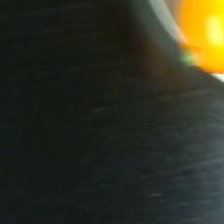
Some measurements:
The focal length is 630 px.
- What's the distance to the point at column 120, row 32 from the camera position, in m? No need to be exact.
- around 0.31 m
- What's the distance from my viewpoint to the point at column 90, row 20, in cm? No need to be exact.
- around 31 cm
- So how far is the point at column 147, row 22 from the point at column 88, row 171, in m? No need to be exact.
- around 0.08 m
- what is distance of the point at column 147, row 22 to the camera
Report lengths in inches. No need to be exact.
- around 12 in
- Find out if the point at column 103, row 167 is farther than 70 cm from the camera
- no
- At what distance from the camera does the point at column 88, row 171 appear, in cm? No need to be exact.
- around 31 cm
